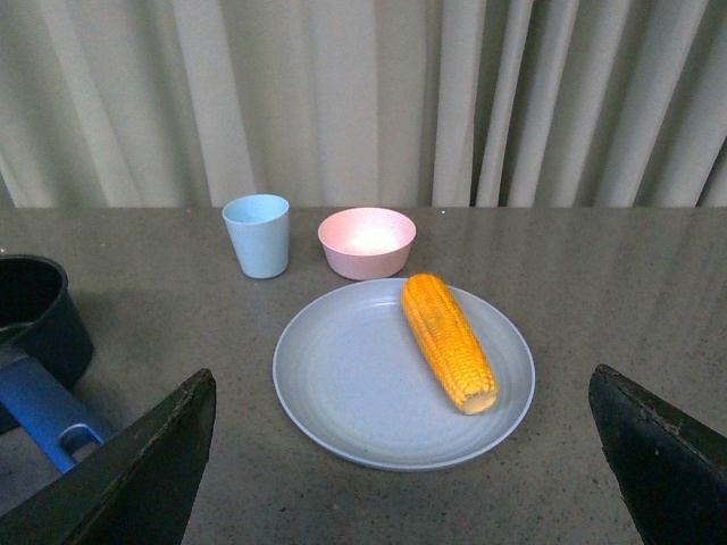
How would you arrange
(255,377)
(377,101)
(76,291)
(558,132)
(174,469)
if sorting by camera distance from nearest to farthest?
(174,469) → (255,377) → (76,291) → (377,101) → (558,132)

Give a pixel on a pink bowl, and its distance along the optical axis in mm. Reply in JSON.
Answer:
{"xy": [366, 241], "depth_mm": 607}

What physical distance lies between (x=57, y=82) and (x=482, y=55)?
0.602 metres

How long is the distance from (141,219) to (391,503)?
0.583 m

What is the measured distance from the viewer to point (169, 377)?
0.420 metres

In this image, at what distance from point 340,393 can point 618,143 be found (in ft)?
1.927

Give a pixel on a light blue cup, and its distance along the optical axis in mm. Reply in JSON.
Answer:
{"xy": [257, 234], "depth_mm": 506}

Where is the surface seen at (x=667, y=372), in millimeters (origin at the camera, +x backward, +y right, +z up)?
(-418, 283, -89)

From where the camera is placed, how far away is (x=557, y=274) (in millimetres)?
557

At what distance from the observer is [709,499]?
0.069m

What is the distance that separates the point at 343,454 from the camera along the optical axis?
0.325 meters

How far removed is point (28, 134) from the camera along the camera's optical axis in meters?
0.680

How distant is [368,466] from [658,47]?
2.110 feet

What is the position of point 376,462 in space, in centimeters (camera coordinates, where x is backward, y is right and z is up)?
(-32.2, 0.9, -13.2)

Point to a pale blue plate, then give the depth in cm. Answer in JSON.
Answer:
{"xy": [340, 397], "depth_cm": 39.1}

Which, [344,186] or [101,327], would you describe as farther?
[344,186]

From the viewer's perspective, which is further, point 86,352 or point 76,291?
point 76,291

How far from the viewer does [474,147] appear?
68.0 centimetres

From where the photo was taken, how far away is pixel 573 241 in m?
0.629

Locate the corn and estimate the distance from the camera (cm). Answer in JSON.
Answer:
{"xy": [449, 341], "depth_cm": 38.4}

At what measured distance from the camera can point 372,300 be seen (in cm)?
48.7
